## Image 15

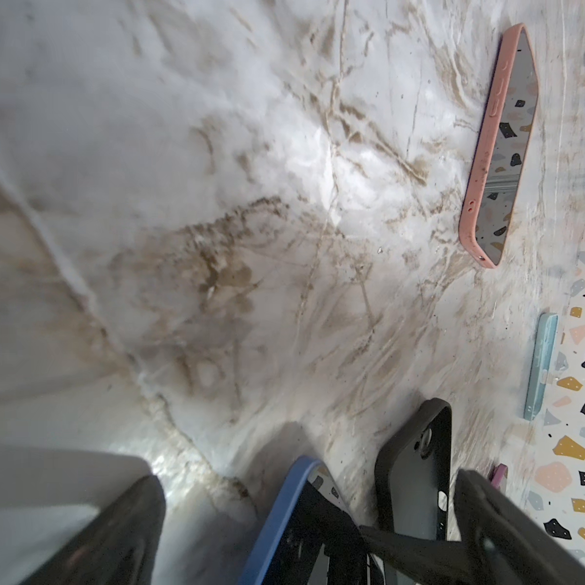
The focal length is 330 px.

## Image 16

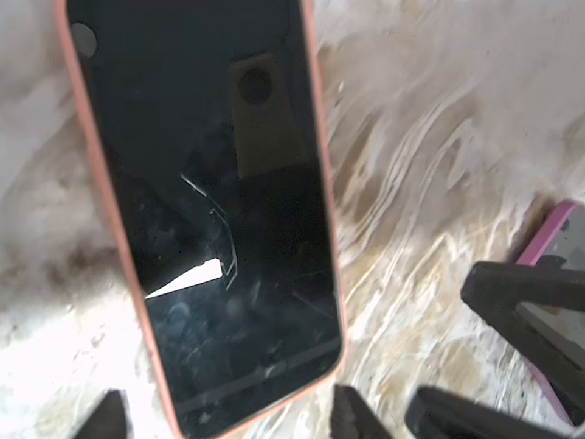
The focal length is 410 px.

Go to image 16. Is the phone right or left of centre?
Left.
